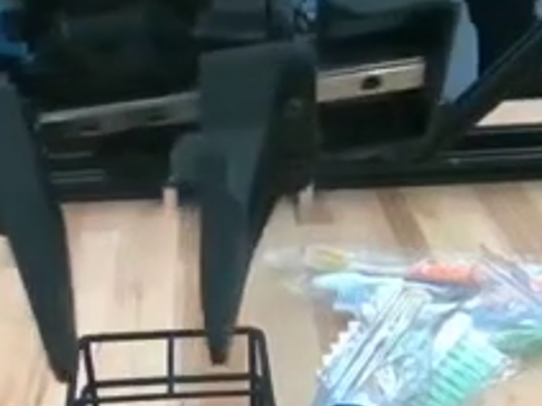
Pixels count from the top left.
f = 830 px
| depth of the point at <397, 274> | 55.6 cm |
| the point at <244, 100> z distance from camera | 21.6 cm |
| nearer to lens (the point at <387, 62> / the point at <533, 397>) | the point at <387, 62> |
